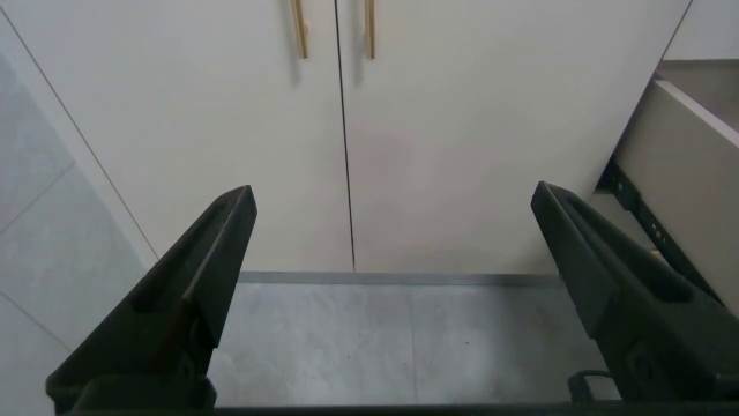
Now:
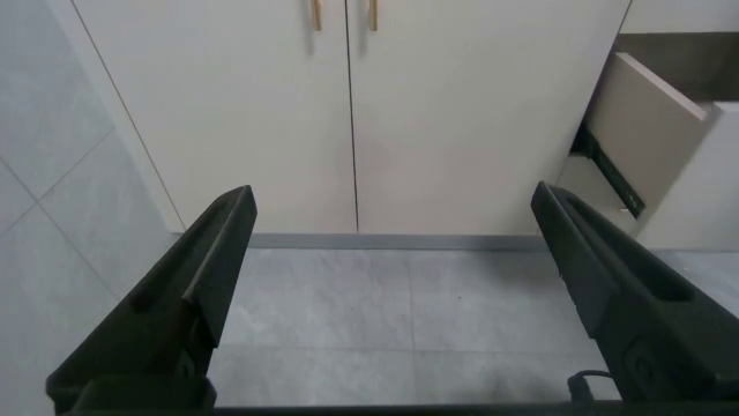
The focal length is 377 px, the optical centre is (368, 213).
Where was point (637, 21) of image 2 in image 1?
[686, 45]
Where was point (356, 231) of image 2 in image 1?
[353, 270]
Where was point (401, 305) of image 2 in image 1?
[402, 352]
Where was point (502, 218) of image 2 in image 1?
[516, 257]
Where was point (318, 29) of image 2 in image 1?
[304, 56]
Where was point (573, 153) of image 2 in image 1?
[601, 189]
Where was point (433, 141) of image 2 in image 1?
[440, 178]
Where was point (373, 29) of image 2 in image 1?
[370, 57]
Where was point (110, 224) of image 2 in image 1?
[70, 274]
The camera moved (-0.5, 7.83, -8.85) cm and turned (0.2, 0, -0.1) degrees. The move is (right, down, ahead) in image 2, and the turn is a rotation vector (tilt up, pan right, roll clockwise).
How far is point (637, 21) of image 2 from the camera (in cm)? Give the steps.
Same point in image 1: (686, 45)
Lens distortion: too large to triangulate
Depth ≈ 54.9 cm
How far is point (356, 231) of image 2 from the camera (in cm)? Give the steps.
Same point in image 1: (353, 270)
Lens distortion: small
With the camera's turn undone = (353, 270) rotated by (-0.2, 0, 0.1) degrees = (353, 271)
Parallax in y = 271 - 231 = 40 px
Pixels from centre = 271 - 213 = 58 px
Depth = (focal length * move down - pixels from centre * move ahead) / parallax = (377 * 7.83 - 58 * (-8.85)) / 40 = (2951.91 - (-513.3)) / 40 = 3465.21 / 40 = 86.6 cm
